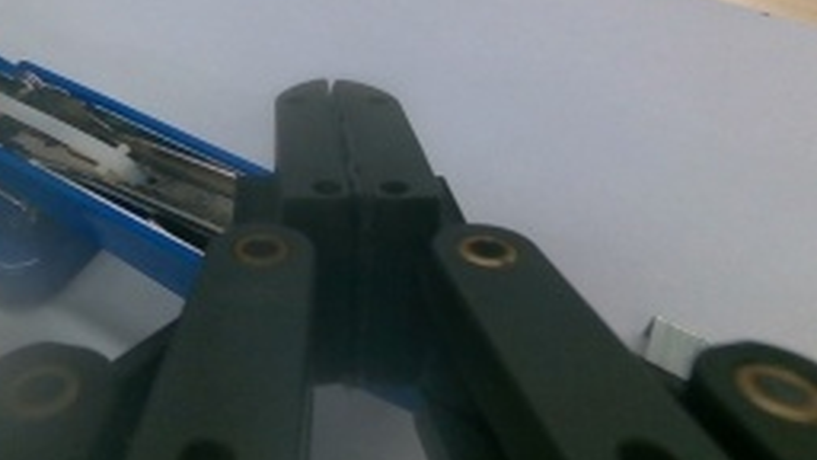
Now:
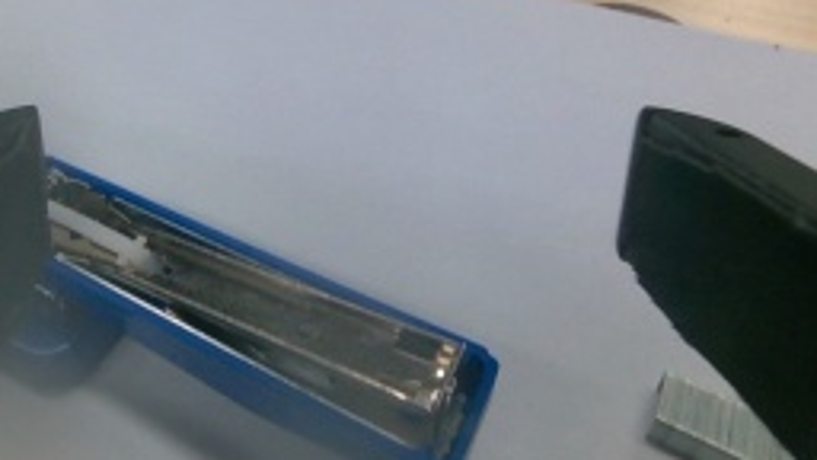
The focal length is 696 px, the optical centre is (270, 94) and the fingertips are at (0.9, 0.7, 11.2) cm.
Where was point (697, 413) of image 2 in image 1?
[684, 357]
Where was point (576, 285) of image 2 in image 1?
[565, 222]
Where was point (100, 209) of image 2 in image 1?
[80, 116]
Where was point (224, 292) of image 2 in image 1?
[213, 203]
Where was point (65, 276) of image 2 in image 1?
[38, 181]
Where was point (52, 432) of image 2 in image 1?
[11, 347]
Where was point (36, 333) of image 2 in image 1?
[4, 246]
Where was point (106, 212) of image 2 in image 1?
[86, 119]
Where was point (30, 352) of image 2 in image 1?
out of view
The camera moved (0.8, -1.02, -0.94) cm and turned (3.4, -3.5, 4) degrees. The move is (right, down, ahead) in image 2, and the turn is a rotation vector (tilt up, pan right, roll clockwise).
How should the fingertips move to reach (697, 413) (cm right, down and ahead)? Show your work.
In image 1: (684, 357)
Lens distortion: small
With the camera's turn undone = (684, 357) rotated by (-3.4, 3.5, -4) degrees = (775, 384)
Shift in x = 775 − 697 = 78 px
Pixels from centre = 775 − 270 = 505 px
Depth = (focal length × move right − pixels from centre × move ahead) ÷ shift = (696 × 0.8 − 505 × (-0.94)) ÷ 78 = (556.8 − (-474.7)) ÷ 78 = 1031.5 ÷ 78 = 13.2 cm
Right of the camera = (x − centre x) × depth ÷ focal length = (697 − 270) × 13.2 ÷ 696 = 8.1 cm
Down from the camera = (y − centre y) × depth ÷ focal length = (413 − 94) × 13.2 ÷ 696 = 6.0 cm
Offset = (right, down, depth) − fingertips = (8.1, 6.0, 13.2) − (0.9, 0.7, 11.2) = (7.2, 5.3, 2.0) cm
Would the fingertips close on that exact spot? no
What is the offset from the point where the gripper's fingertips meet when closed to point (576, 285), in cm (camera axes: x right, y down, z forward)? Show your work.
In image 1: (565, 222)
Lens distortion: small
With the camera's turn undone = (565, 222) rotated by (-3.4, 3.5, -4) degrees = (631, 246)
Shift in x = 631 − 576 = 55 px
Pixels from centre = 631 − 270 = 361 px
Depth = (focal length × move right − pixels from centre × move ahead) ÷ shift = (696 × 0.8 − 361 × (-0.94)) ÷ 55 = (556.8 − (-339.34)) ÷ 55 = 896.14 ÷ 55 = 16.3 cm
Right of the camera = (x − centre x) × depth ÷ focal length = (576 − 270) × 16.3 ÷ 696 = 7.2 cm
Down from the camera = (y − centre y) × depth ÷ focal length = (285 − 94) × 16.3 ÷ 696 = 4.5 cm
Offset = (right, down, depth) − fingertips = (7.2, 4.5, 16.3) − (0.9, 0.7, 11.2) = (6.3, 3.8, 5.1) cm
Would the fingertips close on that exact spot? no
